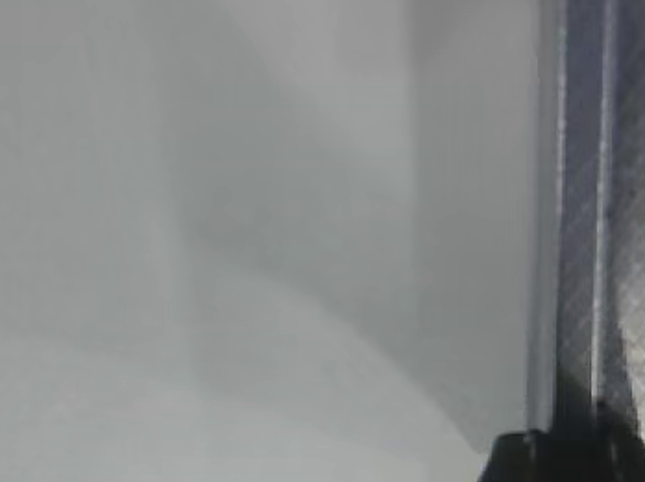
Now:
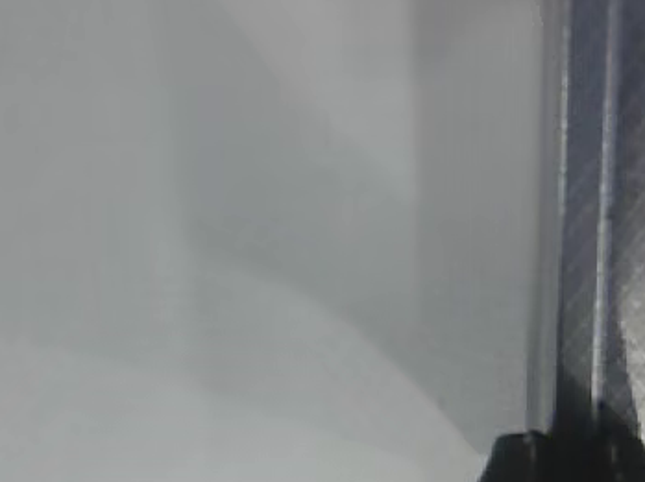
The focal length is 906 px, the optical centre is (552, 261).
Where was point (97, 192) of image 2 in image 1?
[110, 171]
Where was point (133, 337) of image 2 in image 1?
[148, 316]
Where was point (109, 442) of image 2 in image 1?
[125, 422]
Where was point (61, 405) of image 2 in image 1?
[77, 385]
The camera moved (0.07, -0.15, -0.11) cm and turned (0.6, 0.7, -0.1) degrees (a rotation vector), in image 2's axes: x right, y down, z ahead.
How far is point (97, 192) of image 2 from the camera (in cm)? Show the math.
Same point in image 1: (110, 171)
Lens distortion: small
Corrected for the turn = (110, 171) rotated by (-0.6, -0.7, 0.1) degrees = (97, 179)
Disparity in y = 179 - 192 = -13 px
Pixels from centre = 179 - 261 = -82 px
Depth = (focal length * move down - pixels from centre * move ahead) / disparity = (906 * (-0.15) - (-82) * (-0.11)) / (-13) = (-135.9 - 9.02) / (-13) = -144.92 / (-13) = 11.1 cm
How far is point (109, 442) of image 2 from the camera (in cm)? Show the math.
Same point in image 1: (125, 422)
Lens distortion: small
Corrected for the turn = (125, 422) rotated by (-0.6, -0.7, 0.1) degrees = (110, 432)
Disparity in y = 432 - 442 = -10 px
Pixels from centre = 432 - 261 = 171 px
Depth = (focal length * move down - pixels from centre * move ahead) / disparity = (906 * (-0.15) - 171 * (-0.11)) / (-10) = (-135.9 - (-18.81)) / (-10) = -117.09 / (-10) = 11.7 cm
